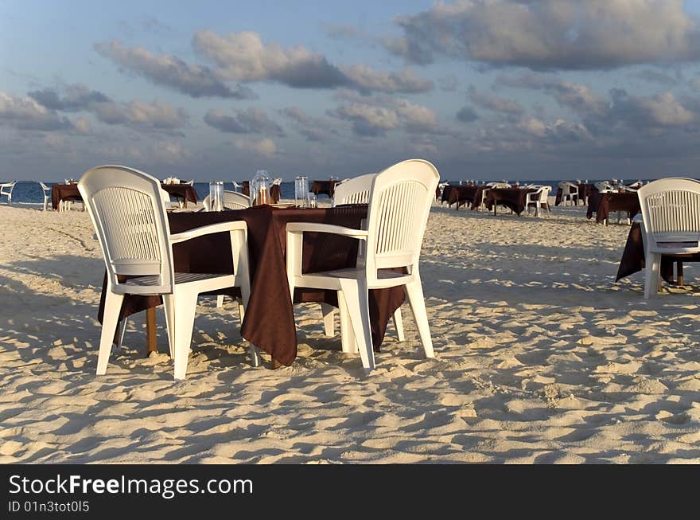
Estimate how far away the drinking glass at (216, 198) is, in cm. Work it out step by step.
Endpoints: (216, 181), (216, 211)
Physical size ~ 17.9 cm
Apparent size = 211 - 181 = 30 px
Focal length ~ 740 px
Depth = focal length * physical size / apparent size = 740 * 17.9 / 30 = 441.5 cm
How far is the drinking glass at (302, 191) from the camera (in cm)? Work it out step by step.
Endpoints: (301, 175), (301, 207)
Physical size ~ 19.1 cm
Apparent size = 207 - 175 = 32 px
Depth = focal length * physical size / apparent size = 740 * 19.1 / 32 = 441.7 cm
